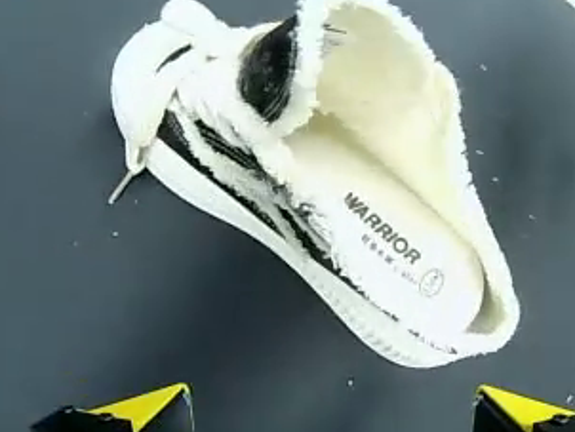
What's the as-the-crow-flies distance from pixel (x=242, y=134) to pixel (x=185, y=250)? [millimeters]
93 mm

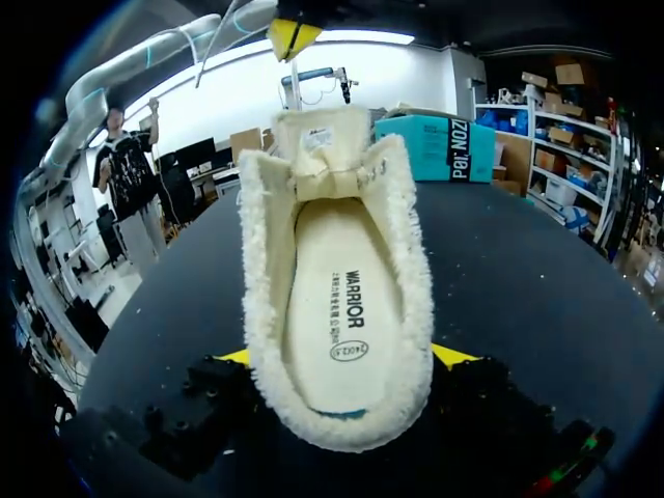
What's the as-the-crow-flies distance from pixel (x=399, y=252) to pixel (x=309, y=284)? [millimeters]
62 mm

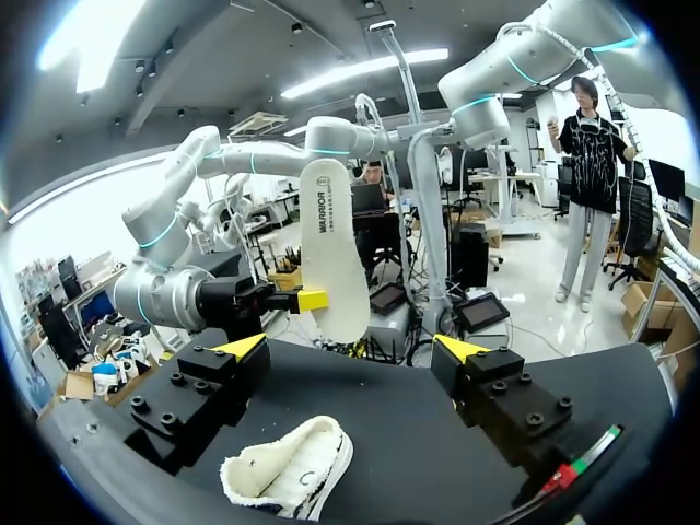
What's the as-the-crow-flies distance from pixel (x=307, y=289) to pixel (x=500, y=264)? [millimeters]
2342 mm

